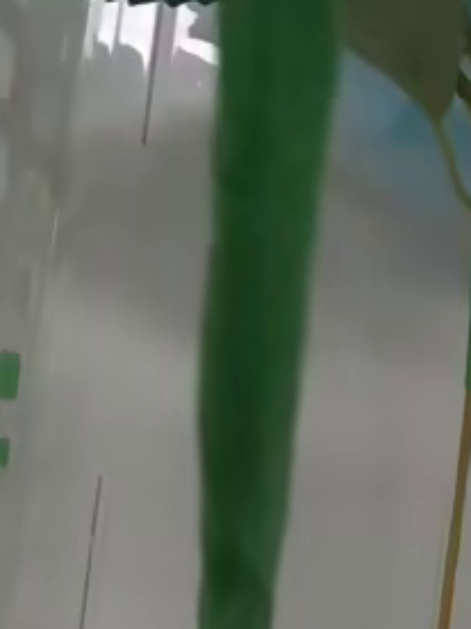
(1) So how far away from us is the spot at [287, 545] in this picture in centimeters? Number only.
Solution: 27.6
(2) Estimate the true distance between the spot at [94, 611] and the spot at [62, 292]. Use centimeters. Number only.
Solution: 10.1
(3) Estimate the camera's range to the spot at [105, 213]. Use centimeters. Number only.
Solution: 28.8
